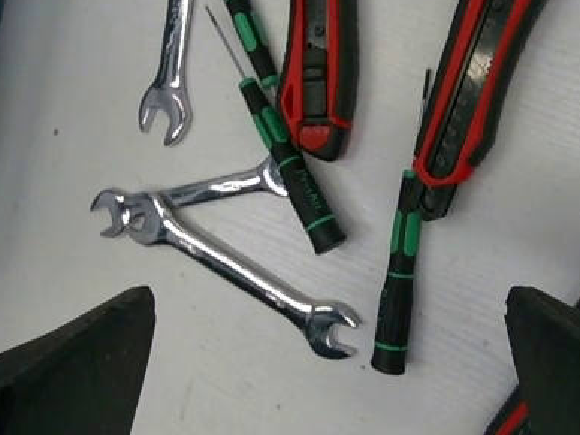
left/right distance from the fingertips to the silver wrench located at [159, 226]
left 0.099 metres

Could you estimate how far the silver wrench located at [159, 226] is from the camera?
0.342 metres

